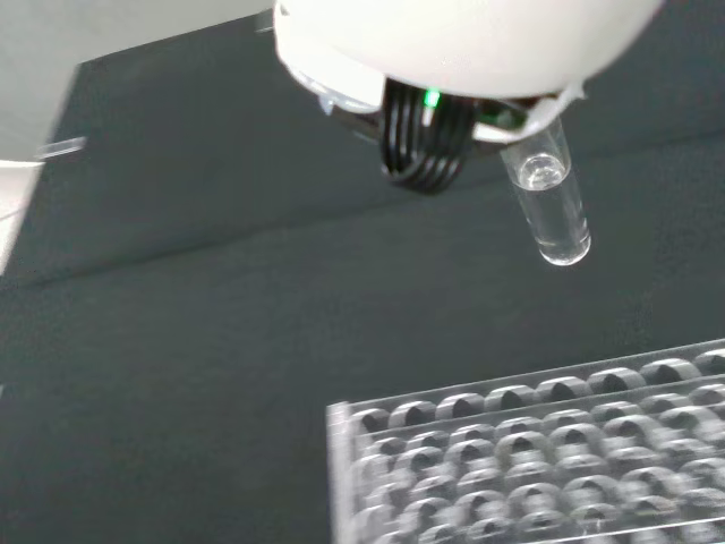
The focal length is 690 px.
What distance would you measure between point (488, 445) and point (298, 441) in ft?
0.398

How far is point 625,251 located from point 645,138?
0.105 m

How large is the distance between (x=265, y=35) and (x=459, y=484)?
53.4cm

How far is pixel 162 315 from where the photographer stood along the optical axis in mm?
530

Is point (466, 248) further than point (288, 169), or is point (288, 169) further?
point (288, 169)

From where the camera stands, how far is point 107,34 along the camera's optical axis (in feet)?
3.422

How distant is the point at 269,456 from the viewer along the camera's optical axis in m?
0.433

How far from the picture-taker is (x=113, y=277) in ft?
1.871

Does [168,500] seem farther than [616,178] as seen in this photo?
No

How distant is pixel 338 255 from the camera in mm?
518

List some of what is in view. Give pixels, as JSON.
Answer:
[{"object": "tube", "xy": [549, 206]}]

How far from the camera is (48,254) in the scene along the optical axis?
61.2 centimetres

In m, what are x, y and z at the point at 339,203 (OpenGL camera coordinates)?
(-0.021, 0.056, -0.552)

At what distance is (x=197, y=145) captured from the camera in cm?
64.9

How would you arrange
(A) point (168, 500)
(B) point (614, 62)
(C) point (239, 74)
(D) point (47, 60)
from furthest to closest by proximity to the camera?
(D) point (47, 60) → (C) point (239, 74) → (B) point (614, 62) → (A) point (168, 500)

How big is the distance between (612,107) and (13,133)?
1199 millimetres

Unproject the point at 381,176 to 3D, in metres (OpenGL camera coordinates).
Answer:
(0.012, 0.078, -0.558)

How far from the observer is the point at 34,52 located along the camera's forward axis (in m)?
1.126
